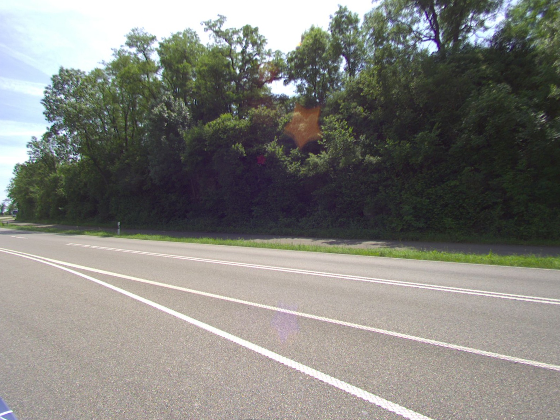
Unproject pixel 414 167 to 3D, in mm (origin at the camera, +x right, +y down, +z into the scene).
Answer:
(7244, -2228, 19590)

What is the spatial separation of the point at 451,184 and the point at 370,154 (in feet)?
16.3

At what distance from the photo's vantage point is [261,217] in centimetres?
2534

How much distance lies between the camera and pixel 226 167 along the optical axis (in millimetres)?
26832

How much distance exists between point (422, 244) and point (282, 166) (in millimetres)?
10939

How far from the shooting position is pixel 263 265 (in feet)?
32.7

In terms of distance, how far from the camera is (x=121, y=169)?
3536 centimetres

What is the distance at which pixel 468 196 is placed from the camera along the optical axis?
57.4 ft

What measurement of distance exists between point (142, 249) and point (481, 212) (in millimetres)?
16079

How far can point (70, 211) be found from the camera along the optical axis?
49.7 meters

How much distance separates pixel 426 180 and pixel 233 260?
12.2 m

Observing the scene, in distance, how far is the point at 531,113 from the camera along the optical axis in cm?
1573

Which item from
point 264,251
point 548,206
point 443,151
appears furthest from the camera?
point 443,151

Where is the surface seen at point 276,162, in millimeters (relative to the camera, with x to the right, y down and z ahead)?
(-285, -3297, 24879)

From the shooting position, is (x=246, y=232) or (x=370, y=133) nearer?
(x=370, y=133)

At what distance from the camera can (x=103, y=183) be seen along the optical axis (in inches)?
1751

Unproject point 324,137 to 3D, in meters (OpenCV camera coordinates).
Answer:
(2.69, -4.33, 21.73)

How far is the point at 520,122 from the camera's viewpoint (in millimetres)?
17679

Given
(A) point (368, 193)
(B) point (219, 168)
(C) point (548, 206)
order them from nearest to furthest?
1. (C) point (548, 206)
2. (A) point (368, 193)
3. (B) point (219, 168)

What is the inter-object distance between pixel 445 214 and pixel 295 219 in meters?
9.32

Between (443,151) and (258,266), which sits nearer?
(258,266)

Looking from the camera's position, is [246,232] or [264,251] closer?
[264,251]

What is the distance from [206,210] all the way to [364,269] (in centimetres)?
2451
